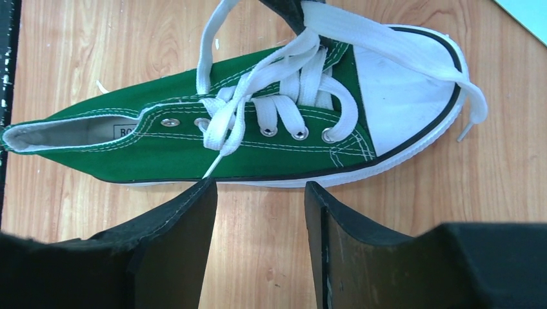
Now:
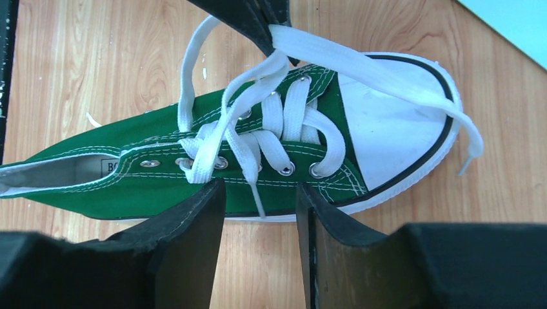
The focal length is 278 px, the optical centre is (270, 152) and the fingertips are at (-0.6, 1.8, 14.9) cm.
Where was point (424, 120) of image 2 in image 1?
[433, 89]
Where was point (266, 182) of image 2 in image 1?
[280, 147]
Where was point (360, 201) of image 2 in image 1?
[368, 167]
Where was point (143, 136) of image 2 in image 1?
[161, 97]
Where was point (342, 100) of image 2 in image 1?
[356, 68]
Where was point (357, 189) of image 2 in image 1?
[366, 154]
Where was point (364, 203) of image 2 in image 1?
[371, 169]
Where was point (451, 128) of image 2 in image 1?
[458, 99]
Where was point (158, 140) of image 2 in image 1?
[180, 99]
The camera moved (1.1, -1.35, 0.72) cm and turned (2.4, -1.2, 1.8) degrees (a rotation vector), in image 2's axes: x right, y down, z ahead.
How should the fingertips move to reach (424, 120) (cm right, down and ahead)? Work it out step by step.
Same point in image 1: (433, 89)
Lens distortion: small
With the camera's turn undone = (433, 89) rotated by (-2.4, 1.2, -1.8) degrees = (438, 95)
Shift in y = 95 - 120 = -25 px
Pixels from centre = 95 - 152 = -57 px
Depth = (focal length * move down - pixels from centre * move ahead) / shift = (278 * (-1.35) - (-57) * 0.72) / (-25) = (-375.3 - (-41.04)) / (-25) = -334.26 / (-25) = 13.4 cm
Right of the camera = (x - centre x) * depth / focal length = (424 - 270) * 13.4 / 278 = 7.4 cm
Down from the camera = (y - centre y) * depth / focal length = (120 - 152) * 13.4 / 278 = -1.5 cm
From the fingertips = (right, down, depth) - fingertips = (7.4, -1.5, 13.4) - (-0.6, 1.8, 14.9) = (8.0, -3.3, -1.5) cm
If I closed now, would that point be between the fingertips? no
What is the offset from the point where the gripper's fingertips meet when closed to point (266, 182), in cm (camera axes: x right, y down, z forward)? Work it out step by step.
Same point in image 1: (280, 147)
Lens distortion: small
With the camera's turn undone = (280, 147) rotated by (-2.4, 1.2, -1.8) degrees = (286, 158)
Shift in y = 158 - 182 = -24 px
Pixels from centre = 158 - 152 = 6 px
Depth = (focal length * move down - pixels from centre * move ahead) / shift = (278 * (-1.35) - 6 * 0.72) / (-24) = (-375.3 - 4.32) / (-24) = -379.62 / (-24) = 15.8 cm
Right of the camera = (x - centre x) * depth / focal length = (266 - 270) * 15.8 / 278 = -0.2 cm
Down from the camera = (y - centre y) * depth / focal length = (182 - 152) * 15.8 / 278 = 1.7 cm
From the fingertips = (right, down, depth) - fingertips = (-0.2, 1.7, 15.8) - (-0.6, 1.8, 14.9) = (0.4, -0.1, 0.9) cm
If I closed now, would that point be between the fingertips? maybe
